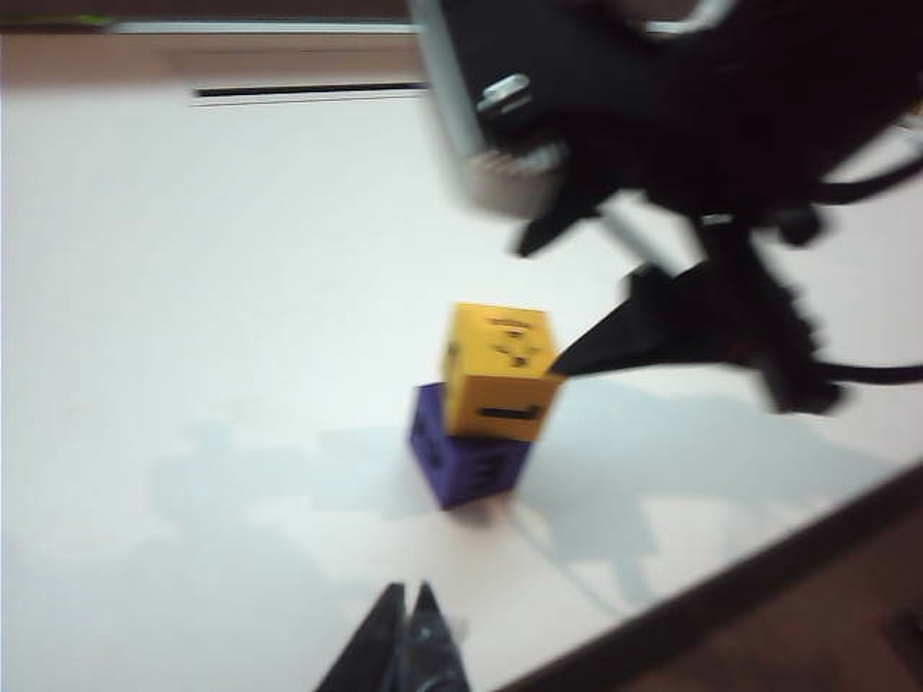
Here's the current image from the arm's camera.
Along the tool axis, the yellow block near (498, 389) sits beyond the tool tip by 0.20m.
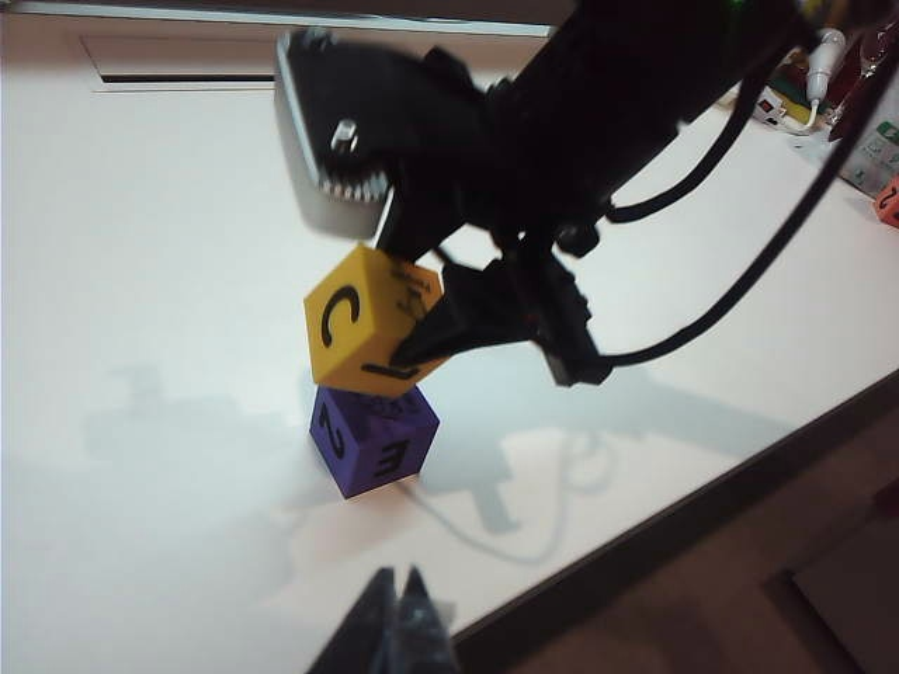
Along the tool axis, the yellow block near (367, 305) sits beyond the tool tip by 0.19m.
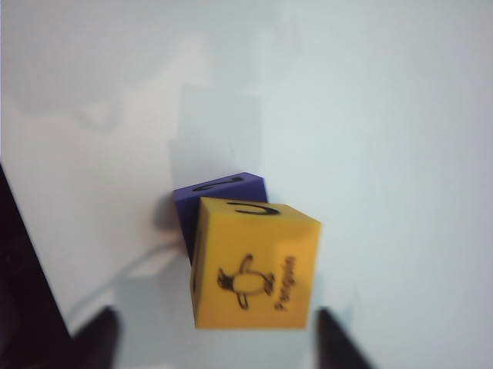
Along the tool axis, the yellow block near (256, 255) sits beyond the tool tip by 0.05m.
